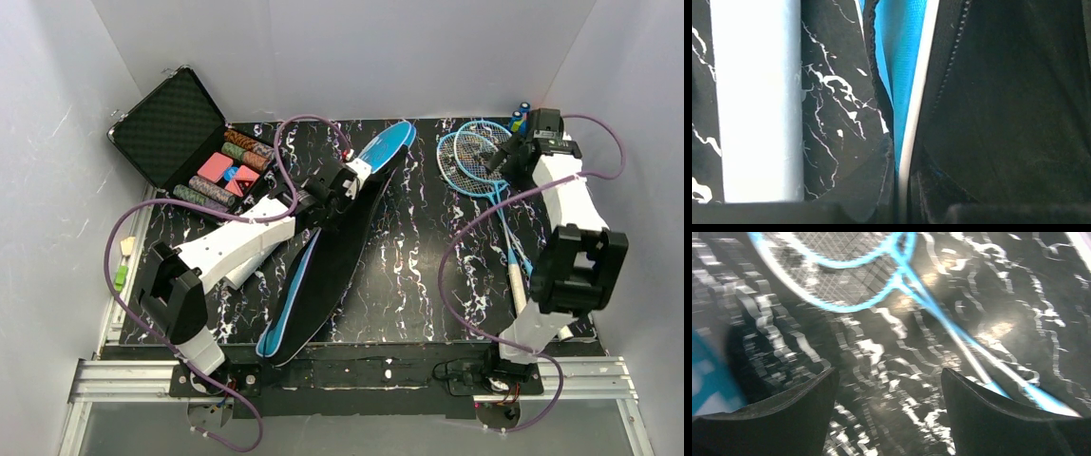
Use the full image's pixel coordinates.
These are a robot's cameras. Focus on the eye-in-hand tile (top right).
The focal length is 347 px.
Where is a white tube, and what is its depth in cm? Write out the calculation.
Location: (756, 50)
Endpoints: (714, 55), (800, 53)
Apparent span = sqrt((800 - 714)**2 + (55 - 53)**2) = 86 px
Physical span ~ 6.2 cm
Depth = focal length * physical span / apparent span = 347 * 6.2 / 86 = 25.0 cm
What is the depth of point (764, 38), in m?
0.256
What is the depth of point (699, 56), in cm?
32.2
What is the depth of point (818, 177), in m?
0.325
